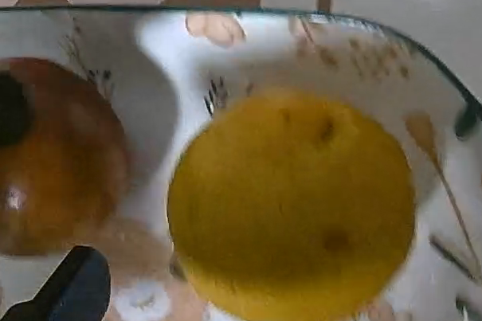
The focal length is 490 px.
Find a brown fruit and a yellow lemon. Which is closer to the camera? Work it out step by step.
Brown fruit: at (39, 197), depth ≈ 11.8 cm
Yellow lemon: at (291, 197), depth ≈ 9.8 cm
Comparison: 9.8 < 11.8
Closer to the camera: yellow lemon
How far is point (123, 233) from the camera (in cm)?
17.1
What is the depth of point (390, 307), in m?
0.15
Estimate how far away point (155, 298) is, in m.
0.17
